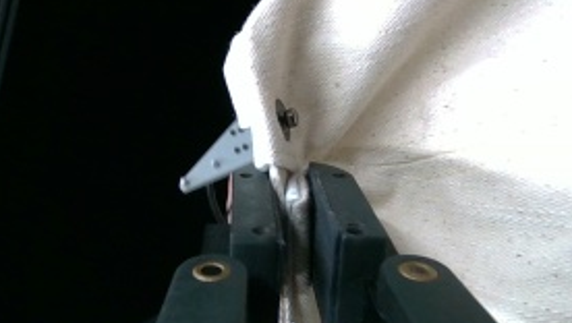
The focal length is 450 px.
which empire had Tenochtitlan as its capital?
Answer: Tenochtitlan was the capital of the Aztec Empire.
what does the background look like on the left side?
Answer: It's almost completely black, so no surface or setting can be made out there.
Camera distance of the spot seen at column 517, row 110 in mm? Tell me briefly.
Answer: Its depth is about 175 mm.
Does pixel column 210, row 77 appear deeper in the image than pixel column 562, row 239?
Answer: Yes.
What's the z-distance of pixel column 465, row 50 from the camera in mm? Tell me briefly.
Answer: About 173 mm from the camera.
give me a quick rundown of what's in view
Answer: A dark two-jaw gripper comes in from the bottom and is pinching a fold of off-white woven cloth. A small metal screw or bolt shows on the cloth above the jaws, and a grey plate with holes sticks out to the left. The cloth fills most of the right side, and the left is mostly black.
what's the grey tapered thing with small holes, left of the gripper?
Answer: a flat grey plate or bracket with holes
